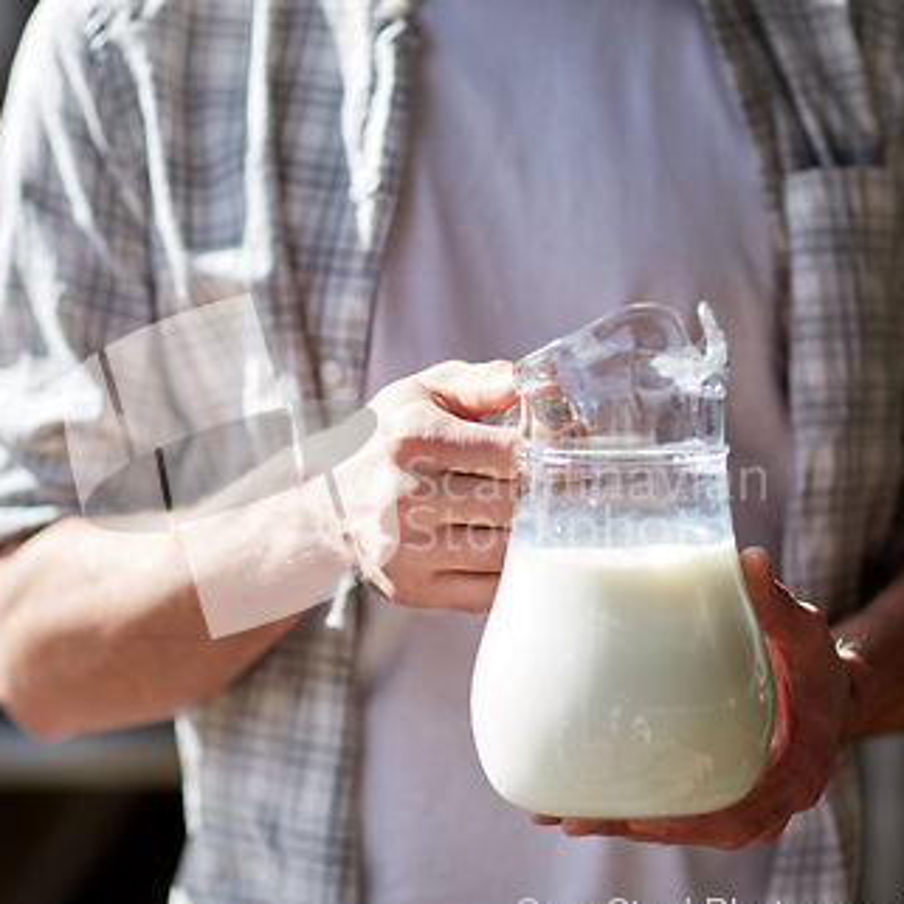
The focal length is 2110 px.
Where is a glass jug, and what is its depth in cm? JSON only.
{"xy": [623, 587], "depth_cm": 86.7}
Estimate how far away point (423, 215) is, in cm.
107.8
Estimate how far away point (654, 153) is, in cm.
108.9
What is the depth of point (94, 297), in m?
1.08
